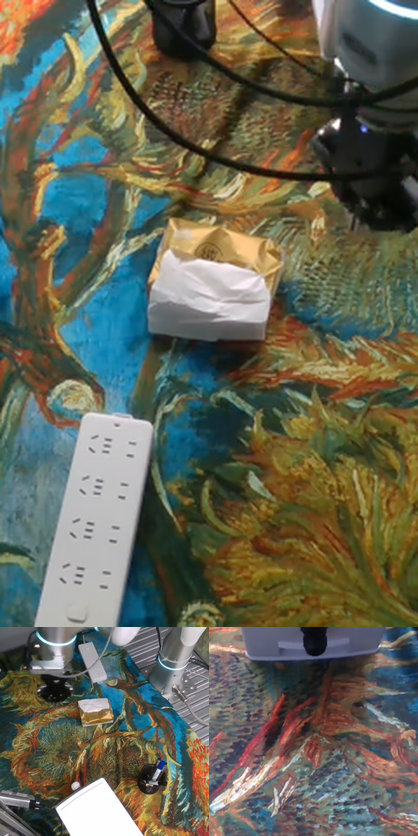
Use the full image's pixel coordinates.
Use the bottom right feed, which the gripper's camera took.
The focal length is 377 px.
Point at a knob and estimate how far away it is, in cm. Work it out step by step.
Location: (314, 628)
Edge pixels: (303, 635), (325, 635)
Span in the image = 325 - 303 = 22 px
Actual span ≈ 2.3 cm
Distance from the camera = focal length · actual span / span in the image = 377 · 2.3 / 22 = 39.4 cm
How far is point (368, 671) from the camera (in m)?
0.474
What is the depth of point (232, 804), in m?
0.423
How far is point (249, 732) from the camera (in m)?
0.451
